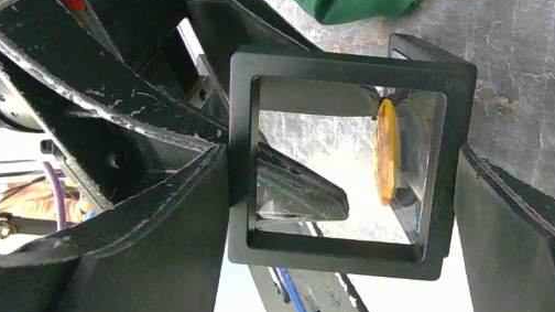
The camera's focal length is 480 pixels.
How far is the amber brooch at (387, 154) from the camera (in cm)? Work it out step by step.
Real size ≈ 3.8 cm
Endpoints: (387, 98), (387, 205)
Size in pixels = 205 − 98 = 107 px
Distance from the camera = focal length × real size ÷ size in pixels = 480 × 3.8 ÷ 107 = 17.0 cm
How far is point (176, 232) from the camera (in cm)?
8.1
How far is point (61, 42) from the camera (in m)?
0.133
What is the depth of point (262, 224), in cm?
17.3
